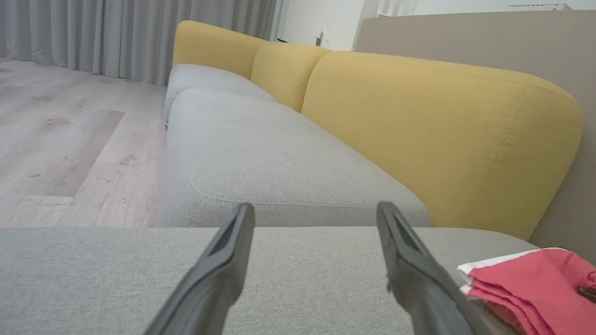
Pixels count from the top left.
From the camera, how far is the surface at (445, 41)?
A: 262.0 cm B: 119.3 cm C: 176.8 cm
B
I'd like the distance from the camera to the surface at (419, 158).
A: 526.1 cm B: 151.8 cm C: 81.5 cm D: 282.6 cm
C
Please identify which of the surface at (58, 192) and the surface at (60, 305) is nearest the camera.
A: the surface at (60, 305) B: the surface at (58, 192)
A
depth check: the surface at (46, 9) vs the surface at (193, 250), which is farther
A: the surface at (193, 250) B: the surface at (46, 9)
B
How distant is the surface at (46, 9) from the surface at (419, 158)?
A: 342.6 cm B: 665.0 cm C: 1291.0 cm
A
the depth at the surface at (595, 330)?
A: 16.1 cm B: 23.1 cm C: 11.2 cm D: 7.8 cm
B
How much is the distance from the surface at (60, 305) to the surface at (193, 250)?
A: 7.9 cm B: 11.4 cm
B
